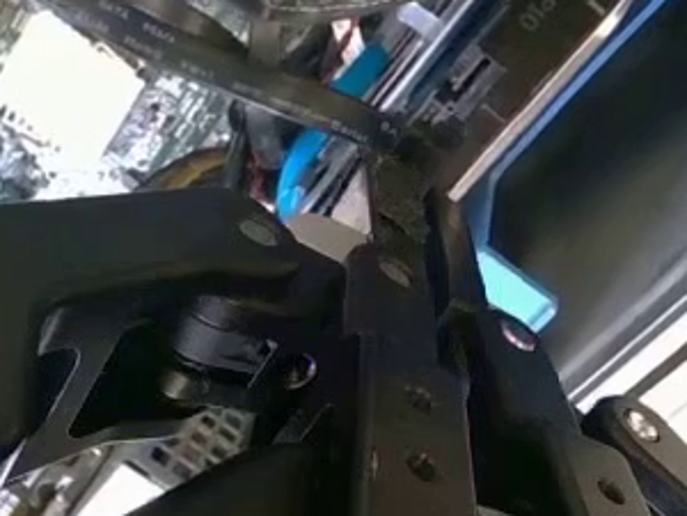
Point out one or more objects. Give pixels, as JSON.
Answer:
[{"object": "black flat wire", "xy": [172, 12]}]

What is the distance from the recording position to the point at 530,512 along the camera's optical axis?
9.3cm

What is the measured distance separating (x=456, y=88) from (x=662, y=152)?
84mm

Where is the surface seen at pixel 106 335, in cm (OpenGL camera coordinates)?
(-2.5, -0.8, -9.6)

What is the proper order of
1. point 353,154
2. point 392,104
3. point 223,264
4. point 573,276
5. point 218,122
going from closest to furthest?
1. point 223,264
2. point 392,104
3. point 353,154
4. point 573,276
5. point 218,122

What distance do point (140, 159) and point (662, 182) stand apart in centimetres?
19.8

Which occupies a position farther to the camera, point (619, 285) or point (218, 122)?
point (218, 122)

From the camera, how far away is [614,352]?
0.616ft

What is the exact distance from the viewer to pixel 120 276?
9.2cm

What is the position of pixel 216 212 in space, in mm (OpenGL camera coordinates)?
(-15, 6, -110)

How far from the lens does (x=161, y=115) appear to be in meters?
0.334

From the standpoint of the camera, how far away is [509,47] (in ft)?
0.518

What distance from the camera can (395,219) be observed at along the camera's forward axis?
0.462 feet

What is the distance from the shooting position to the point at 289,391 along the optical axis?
4.46 inches

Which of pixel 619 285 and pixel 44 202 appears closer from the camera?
pixel 44 202

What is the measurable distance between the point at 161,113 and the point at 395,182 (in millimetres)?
201

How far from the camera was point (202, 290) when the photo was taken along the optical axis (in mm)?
102
